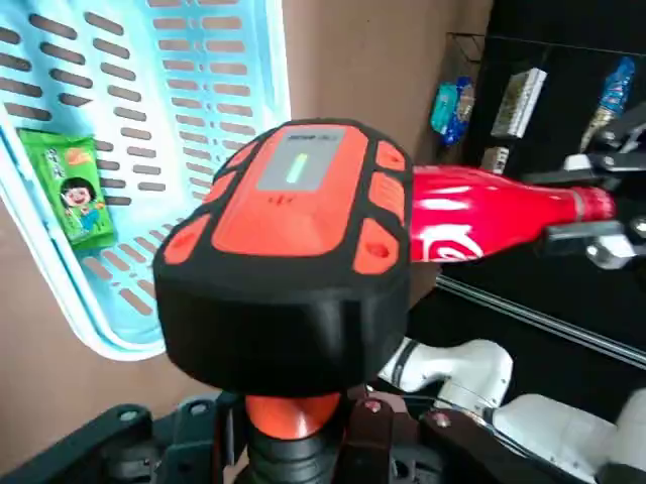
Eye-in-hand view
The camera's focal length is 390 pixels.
how wide the barcode scanner located at x=293, y=243 is?
(a) 86 mm (b) 127 mm (c) 58 mm
-> (c) 58 mm
